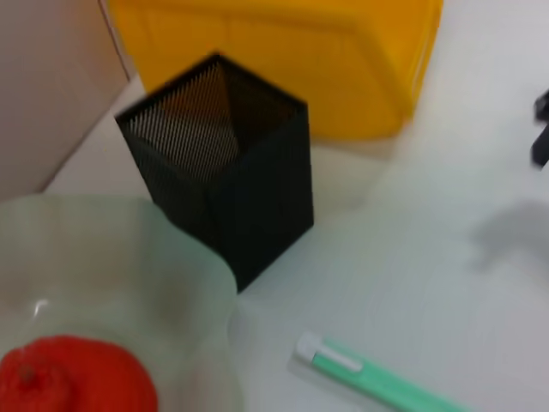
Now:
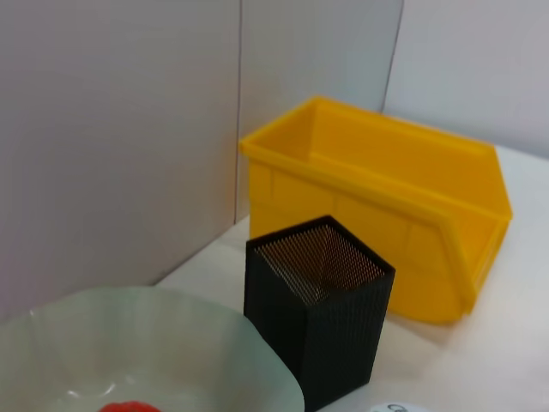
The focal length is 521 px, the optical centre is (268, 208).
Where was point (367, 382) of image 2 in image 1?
[312, 223]
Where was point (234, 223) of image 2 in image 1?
[128, 80]
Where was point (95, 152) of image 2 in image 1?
out of view
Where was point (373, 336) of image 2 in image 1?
[302, 182]
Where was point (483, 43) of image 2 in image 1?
out of view
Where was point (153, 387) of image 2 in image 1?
[75, 302]
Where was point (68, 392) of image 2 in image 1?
out of view
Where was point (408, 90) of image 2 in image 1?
out of view
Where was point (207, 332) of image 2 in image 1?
[112, 230]
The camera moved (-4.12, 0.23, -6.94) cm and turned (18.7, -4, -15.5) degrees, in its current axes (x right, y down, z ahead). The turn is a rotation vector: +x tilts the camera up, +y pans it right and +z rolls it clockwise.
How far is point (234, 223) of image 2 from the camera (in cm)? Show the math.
Same point in image 1: (128, 80)
Lens distortion: small
With the camera's turn undone = (128, 80) rotated by (-18.7, 4, 15.5) degrees = (185, 225)
Parallax in x = 185 − 234 = -49 px
Pixels from centre = 185 − 268 = -83 px
Depth = (focal length × move right − pixels from centre × move ahead) / parallax = (521 × (-4.12) − (-83) × (-6.94)) / (-49) = (-2146.52 − 576.02) / (-49) = -2722.54 / (-49) = 55.6 cm
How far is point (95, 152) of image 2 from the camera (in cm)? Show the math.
Same point in image 1: out of view, so can't triangulate
Estimated depth ≈ 35.2 cm
